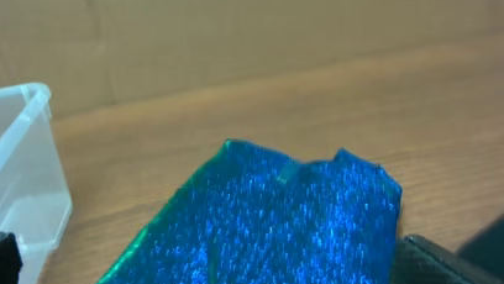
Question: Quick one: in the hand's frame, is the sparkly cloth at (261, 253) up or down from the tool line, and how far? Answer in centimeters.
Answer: Shift 14cm down.

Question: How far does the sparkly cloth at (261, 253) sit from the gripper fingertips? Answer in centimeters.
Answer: The gap is 21cm.

